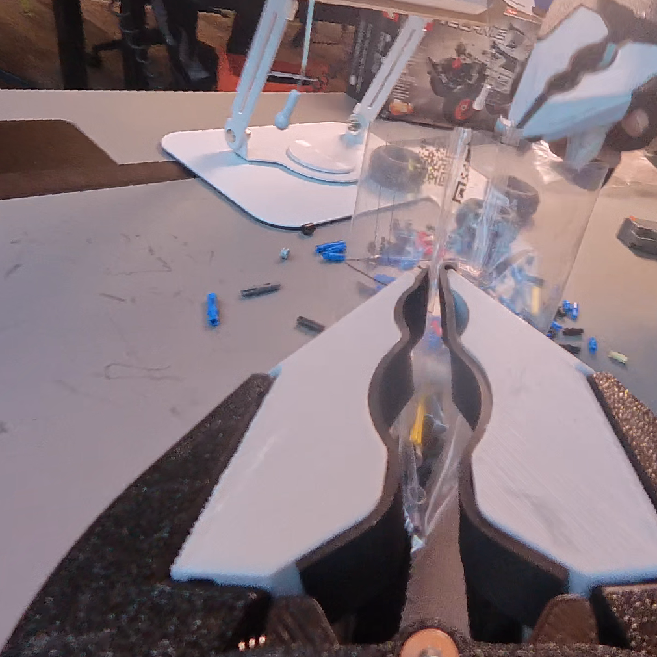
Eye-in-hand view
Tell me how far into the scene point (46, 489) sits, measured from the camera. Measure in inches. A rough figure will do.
around 9 inches
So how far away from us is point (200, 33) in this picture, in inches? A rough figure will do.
around 113 inches
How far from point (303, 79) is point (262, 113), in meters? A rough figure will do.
around 1.71 meters
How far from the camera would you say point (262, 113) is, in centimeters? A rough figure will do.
around 57 centimeters
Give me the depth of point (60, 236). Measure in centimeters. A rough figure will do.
around 35 centimeters
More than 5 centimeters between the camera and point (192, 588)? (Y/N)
Y
